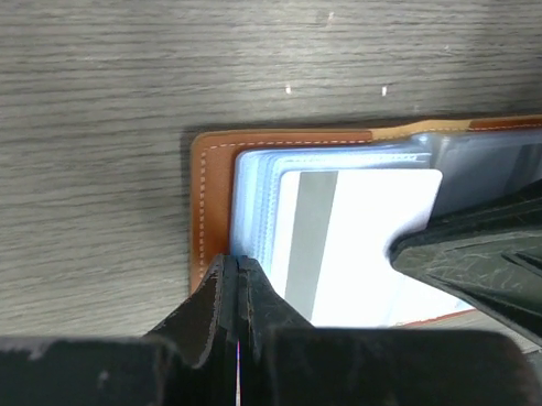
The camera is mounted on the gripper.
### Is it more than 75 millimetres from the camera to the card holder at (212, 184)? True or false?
True

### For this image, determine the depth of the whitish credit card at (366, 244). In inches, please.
About 6.3 inches

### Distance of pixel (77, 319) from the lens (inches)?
About 5.7 inches

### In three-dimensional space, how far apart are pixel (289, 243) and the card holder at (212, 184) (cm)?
About 3.5 centimetres

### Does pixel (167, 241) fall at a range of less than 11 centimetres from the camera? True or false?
False

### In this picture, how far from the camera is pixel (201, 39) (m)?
About 0.116 metres

